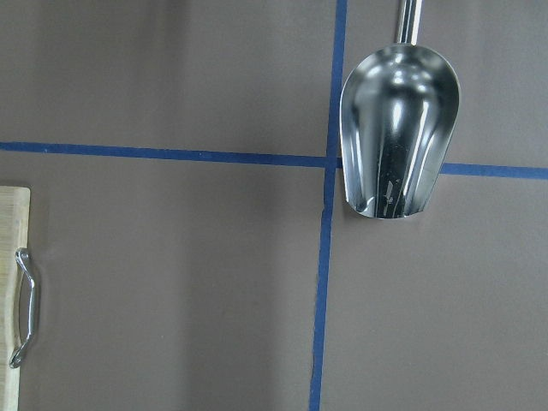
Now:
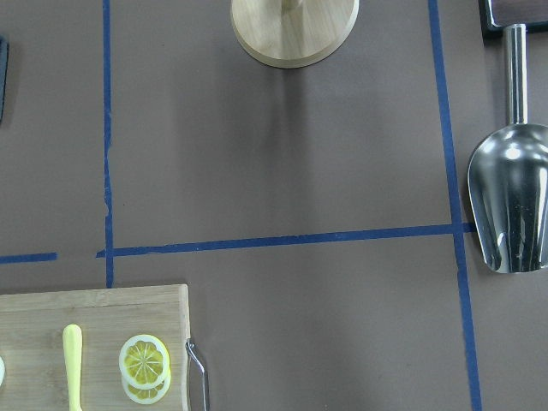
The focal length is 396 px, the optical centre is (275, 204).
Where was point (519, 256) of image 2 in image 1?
[386, 199]
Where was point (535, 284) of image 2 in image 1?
[401, 234]
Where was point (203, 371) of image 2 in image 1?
[33, 285]
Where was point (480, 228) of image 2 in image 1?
[346, 162]
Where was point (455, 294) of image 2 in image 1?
[315, 233]
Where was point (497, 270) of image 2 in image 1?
[360, 212]
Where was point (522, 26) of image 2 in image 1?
out of view
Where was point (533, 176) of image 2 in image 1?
[412, 110]
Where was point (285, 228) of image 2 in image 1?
[146, 139]
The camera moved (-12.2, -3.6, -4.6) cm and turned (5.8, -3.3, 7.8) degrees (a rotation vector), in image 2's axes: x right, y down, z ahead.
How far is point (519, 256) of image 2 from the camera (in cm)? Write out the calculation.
Match in image 1: (386, 199)
Lens distortion: small
Corrected for the turn = (386, 199) rotated by (-5.8, 3.3, -7.8) degrees = (412, 222)
Disparity in x = 412 - 519 = -107 px
Pixels from centre = 412 - 275 = 137 px
Depth = (focal length · move right - pixels from centre · move ahead) / disparity = (396 · (-12.2) - 137 · (-4.6)) / (-107) = (-4831.2 - (-630.2)) / (-107) = -4201 / (-107) = 39.3 cm
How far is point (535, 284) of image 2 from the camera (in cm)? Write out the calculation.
Match in image 1: (401, 234)
Lens distortion: small
Corrected for the turn = (401, 234) rotated by (-5.8, 3.3, -7.8) degrees = (434, 256)
Disparity in x = 434 - 535 = -101 px
Pixels from centre = 434 - 275 = 159 px
Depth = (focal length · move right - pixels from centre · move ahead) / disparity = (396 · (-12.2) - 159 · (-4.6)) / (-101) = (-4831.2 - (-731.4)) / (-101) = -4099.8 / (-101) = 40.6 cm
